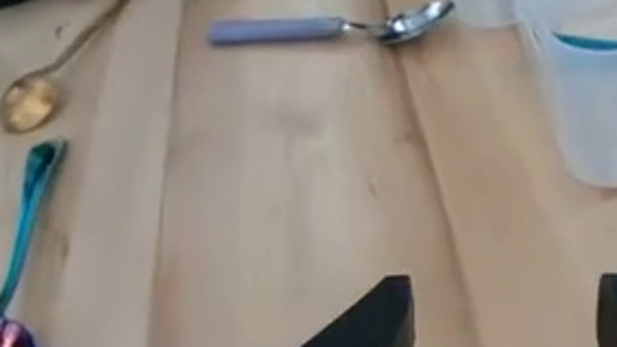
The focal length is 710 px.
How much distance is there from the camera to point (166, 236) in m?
0.362

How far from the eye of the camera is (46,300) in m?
0.356

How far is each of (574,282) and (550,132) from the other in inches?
3.58

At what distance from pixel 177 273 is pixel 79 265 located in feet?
0.179

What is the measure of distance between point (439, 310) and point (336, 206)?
8.0cm

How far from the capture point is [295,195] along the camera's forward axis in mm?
356

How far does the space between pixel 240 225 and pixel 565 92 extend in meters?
0.166

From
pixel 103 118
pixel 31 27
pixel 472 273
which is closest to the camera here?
pixel 472 273

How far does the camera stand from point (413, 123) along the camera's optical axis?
0.367m

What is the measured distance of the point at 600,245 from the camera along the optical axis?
28.1 centimetres

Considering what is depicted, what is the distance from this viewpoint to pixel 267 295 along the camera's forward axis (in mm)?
318

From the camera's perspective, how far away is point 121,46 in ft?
1.635

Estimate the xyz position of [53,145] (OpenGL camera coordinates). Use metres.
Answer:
(-0.141, 0.016, -0.436)

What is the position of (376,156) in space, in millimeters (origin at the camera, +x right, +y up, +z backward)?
(35, 9, -358)

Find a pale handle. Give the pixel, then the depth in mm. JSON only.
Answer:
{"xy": [336, 29], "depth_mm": 437}

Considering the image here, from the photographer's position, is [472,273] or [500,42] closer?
[472,273]

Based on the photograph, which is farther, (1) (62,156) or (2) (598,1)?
(1) (62,156)

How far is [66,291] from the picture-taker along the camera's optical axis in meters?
0.356
